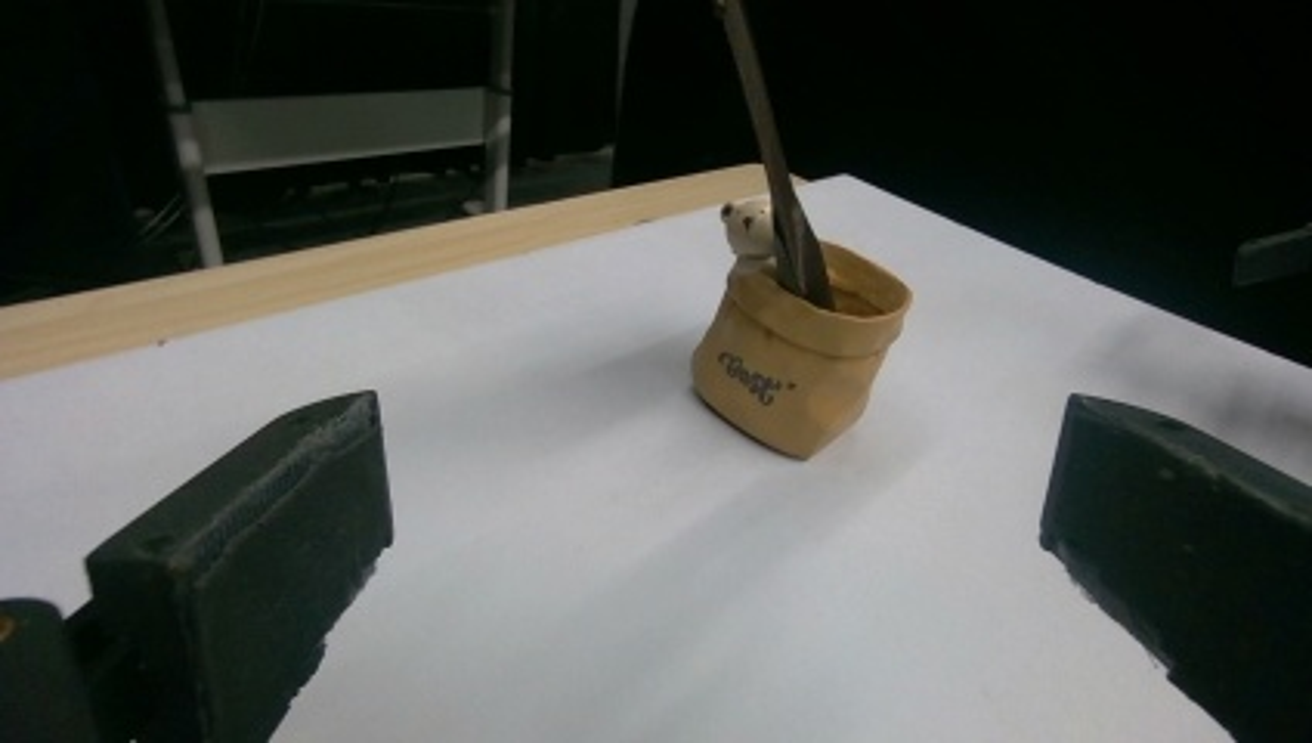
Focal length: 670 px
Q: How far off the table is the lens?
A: 20.2 centimetres
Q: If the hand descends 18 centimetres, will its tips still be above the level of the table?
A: no
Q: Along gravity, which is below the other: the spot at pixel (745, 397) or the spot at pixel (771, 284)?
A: the spot at pixel (745, 397)
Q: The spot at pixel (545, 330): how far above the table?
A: 0.0 centimetres
